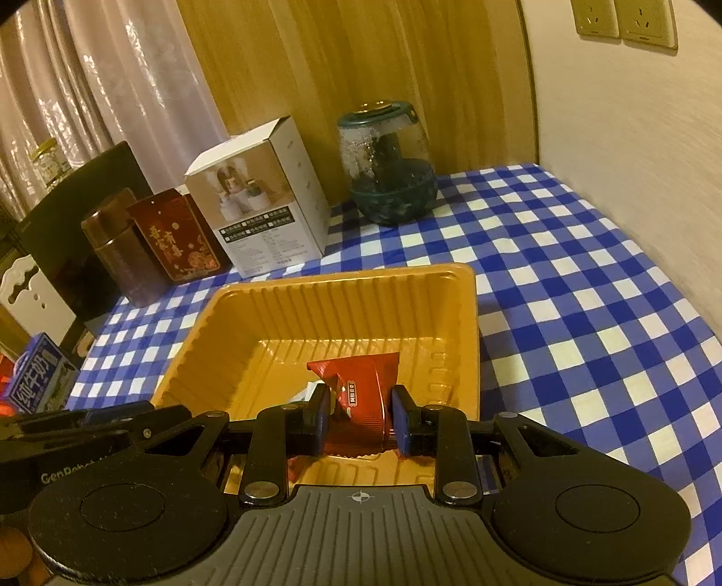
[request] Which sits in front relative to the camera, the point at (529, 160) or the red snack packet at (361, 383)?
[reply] The red snack packet at (361, 383).
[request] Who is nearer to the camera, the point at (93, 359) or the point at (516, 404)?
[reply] The point at (516, 404).
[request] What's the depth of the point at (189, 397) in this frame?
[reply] About 29.3 centimetres.
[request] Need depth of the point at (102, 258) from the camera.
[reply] About 45.5 centimetres.
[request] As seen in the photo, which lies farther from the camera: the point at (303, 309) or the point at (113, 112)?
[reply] The point at (113, 112).
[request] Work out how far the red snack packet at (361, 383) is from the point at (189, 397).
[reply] About 23.1 centimetres.
